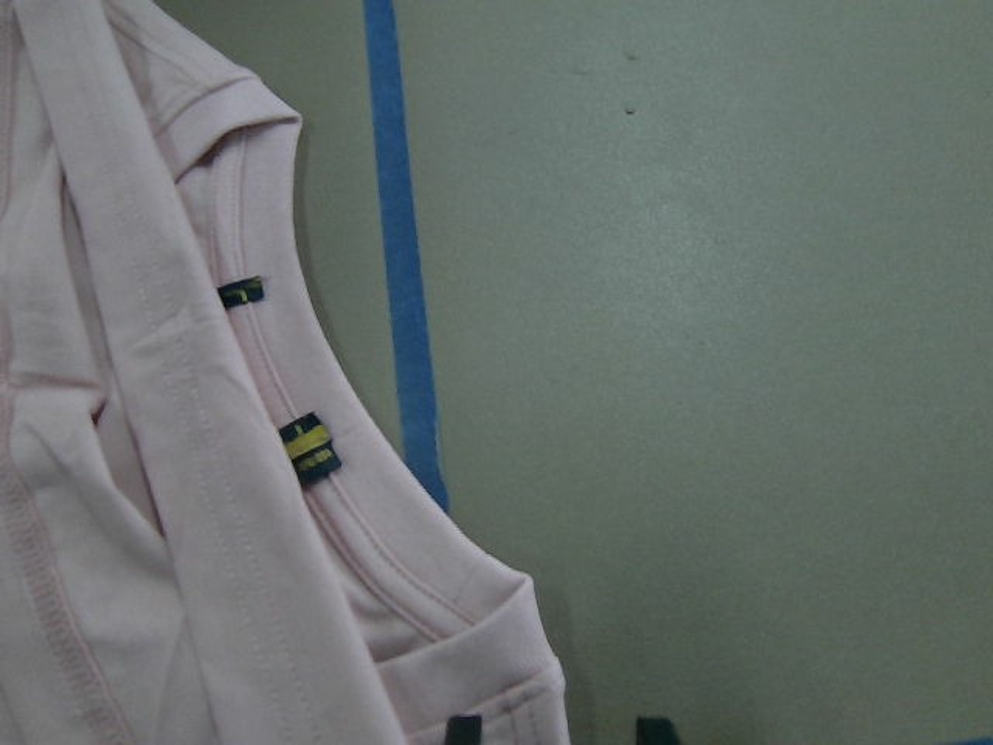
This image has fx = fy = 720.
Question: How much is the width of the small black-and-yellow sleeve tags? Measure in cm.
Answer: about 1.2 centimetres

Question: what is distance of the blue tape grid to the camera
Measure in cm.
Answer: about 20.5 centimetres

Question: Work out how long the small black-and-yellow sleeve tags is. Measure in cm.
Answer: about 1.7 centimetres

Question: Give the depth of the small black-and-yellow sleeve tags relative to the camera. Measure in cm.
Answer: about 18.7 centimetres

